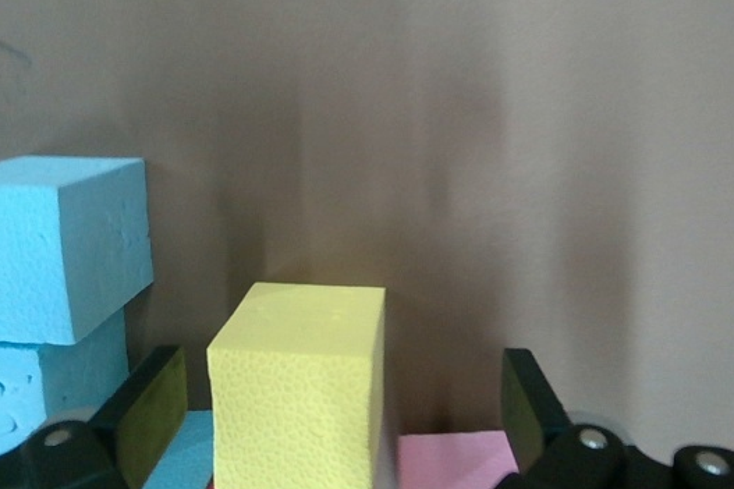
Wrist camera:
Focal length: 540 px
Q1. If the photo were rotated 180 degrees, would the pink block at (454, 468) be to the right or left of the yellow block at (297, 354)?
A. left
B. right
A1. A. left

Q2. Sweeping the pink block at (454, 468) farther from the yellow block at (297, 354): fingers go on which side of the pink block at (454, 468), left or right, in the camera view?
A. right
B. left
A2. B. left

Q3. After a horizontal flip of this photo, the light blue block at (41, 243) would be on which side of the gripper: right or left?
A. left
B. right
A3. B. right

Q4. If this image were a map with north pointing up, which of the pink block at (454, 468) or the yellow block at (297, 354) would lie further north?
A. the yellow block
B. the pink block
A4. A. the yellow block

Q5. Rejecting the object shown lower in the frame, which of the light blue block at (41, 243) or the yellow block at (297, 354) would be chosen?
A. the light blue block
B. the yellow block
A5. A. the light blue block

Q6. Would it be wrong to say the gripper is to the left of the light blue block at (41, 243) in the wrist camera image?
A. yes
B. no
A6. A. yes

